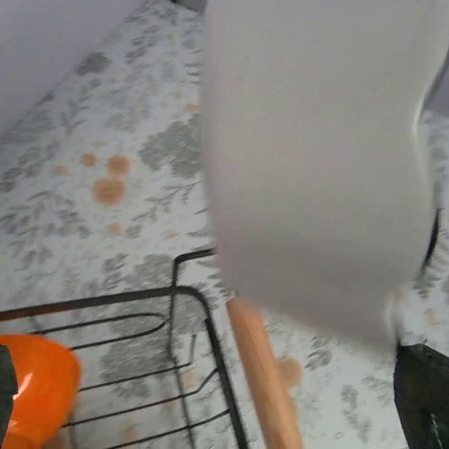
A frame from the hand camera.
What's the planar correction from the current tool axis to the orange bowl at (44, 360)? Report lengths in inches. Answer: It's 4.5 inches left and 5.8 inches down.
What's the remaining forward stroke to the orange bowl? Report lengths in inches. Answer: 6.1 inches in the pointing direction.
